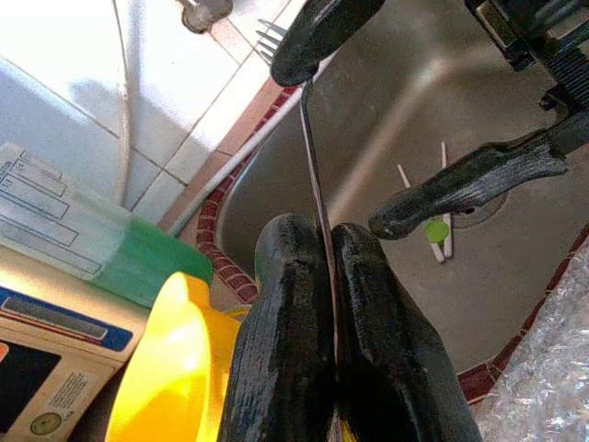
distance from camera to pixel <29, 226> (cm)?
23.3 cm or so.

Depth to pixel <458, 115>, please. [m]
0.449 m from the camera.

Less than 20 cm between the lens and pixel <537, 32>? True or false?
True

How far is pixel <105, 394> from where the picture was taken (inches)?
The camera is 12.0 in from pixel <105, 394>.

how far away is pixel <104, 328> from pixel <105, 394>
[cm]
They're about 6.7 cm apart.

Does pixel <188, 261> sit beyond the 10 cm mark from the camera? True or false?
True

